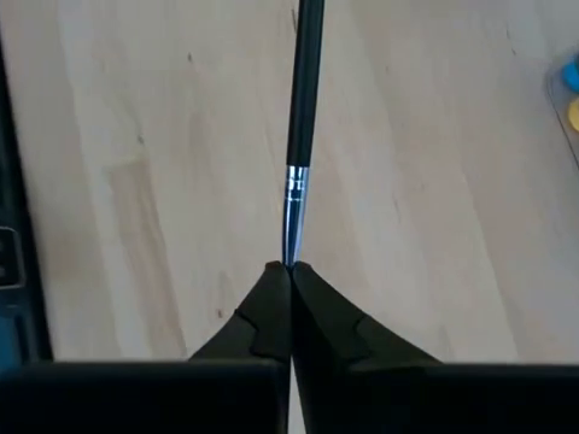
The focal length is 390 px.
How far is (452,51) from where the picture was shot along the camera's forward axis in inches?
12.67

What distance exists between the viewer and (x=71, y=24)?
0.30 meters

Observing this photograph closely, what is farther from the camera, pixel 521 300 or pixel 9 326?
pixel 521 300

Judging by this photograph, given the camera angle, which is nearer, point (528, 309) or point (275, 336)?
point (275, 336)

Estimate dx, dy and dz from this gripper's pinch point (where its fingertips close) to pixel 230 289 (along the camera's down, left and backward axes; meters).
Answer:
(0.036, 0.044, -0.177)

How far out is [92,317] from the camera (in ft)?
0.91

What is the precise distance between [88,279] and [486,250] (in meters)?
0.30

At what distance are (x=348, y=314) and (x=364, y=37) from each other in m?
0.29

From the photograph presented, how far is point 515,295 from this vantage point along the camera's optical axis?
30.6cm

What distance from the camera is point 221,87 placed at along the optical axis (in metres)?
0.30

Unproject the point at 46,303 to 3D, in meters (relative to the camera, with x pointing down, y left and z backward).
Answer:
(0.064, 0.181, -0.276)

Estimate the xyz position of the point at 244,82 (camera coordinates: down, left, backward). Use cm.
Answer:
(-10.5, 3.6, -30.4)

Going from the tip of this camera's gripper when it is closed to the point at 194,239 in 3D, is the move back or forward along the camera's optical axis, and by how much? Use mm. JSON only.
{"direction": "forward", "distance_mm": 179}

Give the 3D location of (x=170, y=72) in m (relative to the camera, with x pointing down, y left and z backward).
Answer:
(-0.113, 0.094, -0.300)

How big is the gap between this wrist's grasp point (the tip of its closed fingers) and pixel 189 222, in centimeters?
19.5

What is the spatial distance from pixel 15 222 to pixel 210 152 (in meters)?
0.15

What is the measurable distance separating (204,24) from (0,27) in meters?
0.17

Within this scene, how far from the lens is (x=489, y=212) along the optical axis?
1.019 ft

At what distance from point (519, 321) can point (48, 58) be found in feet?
1.36

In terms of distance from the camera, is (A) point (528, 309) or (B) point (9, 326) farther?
(A) point (528, 309)

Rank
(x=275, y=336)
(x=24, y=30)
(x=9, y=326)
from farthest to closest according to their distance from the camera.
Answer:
(x=24, y=30)
(x=9, y=326)
(x=275, y=336)

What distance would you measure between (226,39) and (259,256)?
173mm

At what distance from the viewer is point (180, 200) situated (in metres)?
0.29

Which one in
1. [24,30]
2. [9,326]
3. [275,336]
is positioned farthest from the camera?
[24,30]

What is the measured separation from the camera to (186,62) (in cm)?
30.2

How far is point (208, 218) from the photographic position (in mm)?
291

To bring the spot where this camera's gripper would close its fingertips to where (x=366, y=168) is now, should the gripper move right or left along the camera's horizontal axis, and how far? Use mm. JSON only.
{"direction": "right", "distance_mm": 57}
